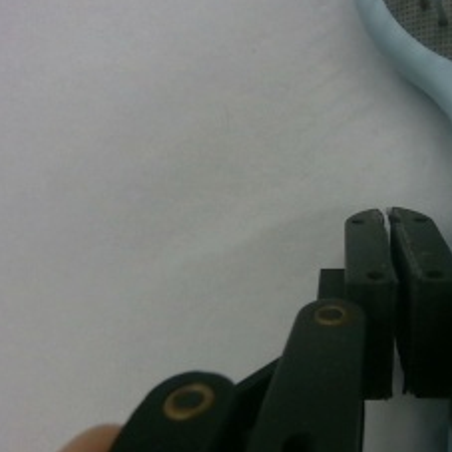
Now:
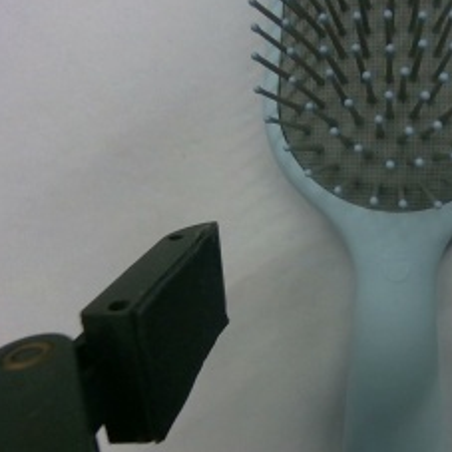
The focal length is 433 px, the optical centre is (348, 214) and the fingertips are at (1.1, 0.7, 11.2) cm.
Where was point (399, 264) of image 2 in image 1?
out of view
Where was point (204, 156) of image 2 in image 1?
[277, 50]
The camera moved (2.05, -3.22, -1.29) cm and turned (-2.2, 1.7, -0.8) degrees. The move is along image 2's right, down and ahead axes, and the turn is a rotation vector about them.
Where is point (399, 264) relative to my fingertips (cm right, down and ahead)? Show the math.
Same point in image 1: out of view, so can't triangulate
Depth by eye ≈ 9.4 cm
Right of the camera = (x − centre x) × depth / focal length = (399 − 348) × 9.4 / 433 = 1.1 cm
Down from the camera = (y − centre y) × depth / focal length = (264 − 214) × 9.4 / 433 = 1.1 cm
From the fingertips = (right, down, depth) − fingertips = (1.1, 1.1, 9.4) − (1.1, 0.7, 11.2) = (0.0, 0.4, -1.8) cm
Between the fingers? yes
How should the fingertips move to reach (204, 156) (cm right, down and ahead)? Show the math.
Same point in image 1: (277, 50)
Lens distortion: small
With the camera's turn undone = (277, 50) rotated by (2.2, -1.7, 0.8) degrees = (265, 29)
Shift in y = 29 − 156 = -127 px
Pixels from centre = 29 − 214 = -185 px
Depth = (focal length × move down − pixels from centre × move ahead) / shift = (433 × (-3.22) − (-185) × (-1.29)) / (-127) = (-1394.26 − 238.65) / (-127) = -1632.91 / (-127) = 12.9 cm
Right of the camera = (x − centre x) × depth / focal length = (204 − 348) × 12.9 / 433 = -4.3 cm
Down from the camera = (y − centre y) × depth / focal length = (156 − 214) × 12.9 / 433 = -1.7 cm
From the fingertips = (right, down, depth) − fingertips = (-4.3, -1.7, 12.9) − (1.1, 0.7, 11.2) = (-5.4, -2.4, 1.7) cm
Between the fingers? no
